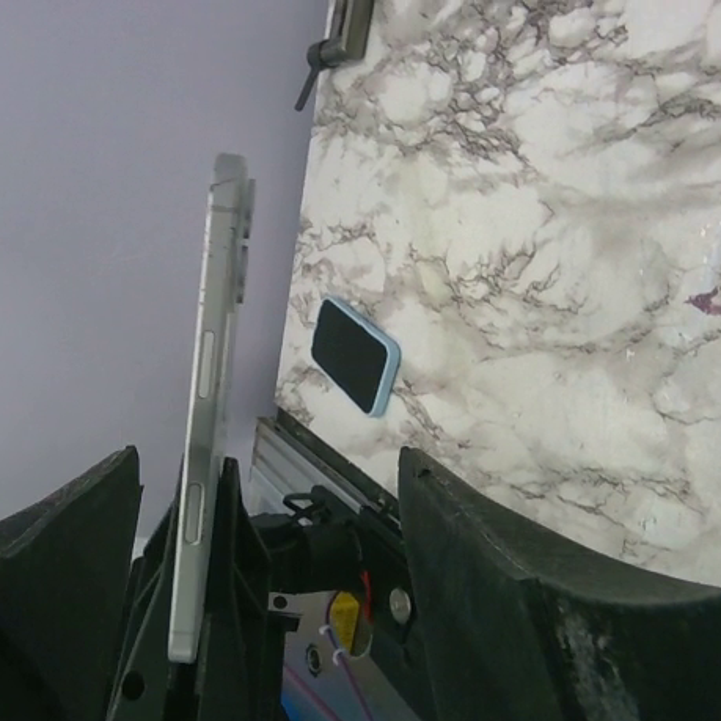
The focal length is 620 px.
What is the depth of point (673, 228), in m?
0.324
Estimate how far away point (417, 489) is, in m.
0.122
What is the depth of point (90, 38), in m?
0.659
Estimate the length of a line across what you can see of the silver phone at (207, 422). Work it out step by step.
True size: about 14.2 cm
Edges: (183, 662), (235, 156)
Size in pixels = sqrt((235 - 183)^2 + (662 - 156)^2) = 509 px
